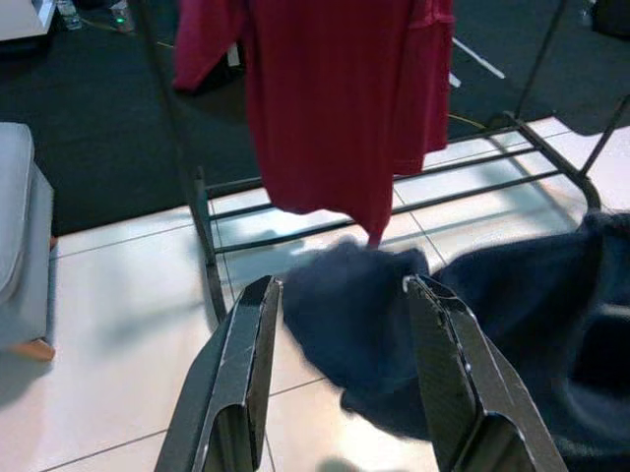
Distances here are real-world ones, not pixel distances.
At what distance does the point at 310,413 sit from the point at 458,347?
0.813 m

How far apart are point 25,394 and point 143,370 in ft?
0.811

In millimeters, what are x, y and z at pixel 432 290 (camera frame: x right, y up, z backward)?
(28, -15, -101)

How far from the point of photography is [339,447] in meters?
0.771

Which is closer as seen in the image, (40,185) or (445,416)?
(445,416)

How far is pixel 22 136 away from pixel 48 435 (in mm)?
650

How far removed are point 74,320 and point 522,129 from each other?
1347 mm

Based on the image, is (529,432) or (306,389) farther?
(306,389)

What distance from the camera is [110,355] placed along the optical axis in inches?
35.06

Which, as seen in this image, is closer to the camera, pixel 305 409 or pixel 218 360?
pixel 218 360

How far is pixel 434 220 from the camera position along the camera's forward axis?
3.744 ft

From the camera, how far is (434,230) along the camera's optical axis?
111.8cm

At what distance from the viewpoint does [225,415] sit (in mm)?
66

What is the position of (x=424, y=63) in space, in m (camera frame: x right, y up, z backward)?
(0.130, 0.211, -0.497)

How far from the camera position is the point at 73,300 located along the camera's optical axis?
983mm

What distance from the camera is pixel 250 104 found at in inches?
25.71

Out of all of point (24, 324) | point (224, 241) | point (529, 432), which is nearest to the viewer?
point (529, 432)

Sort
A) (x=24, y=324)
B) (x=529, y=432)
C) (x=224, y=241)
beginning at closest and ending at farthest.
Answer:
(x=529, y=432) < (x=24, y=324) < (x=224, y=241)

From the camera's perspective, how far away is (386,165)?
24.21 inches

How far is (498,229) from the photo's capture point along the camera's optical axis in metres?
1.122

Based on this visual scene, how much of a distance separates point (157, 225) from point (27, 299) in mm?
435

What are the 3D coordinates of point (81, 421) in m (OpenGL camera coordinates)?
(-0.491, -0.389, -0.807)
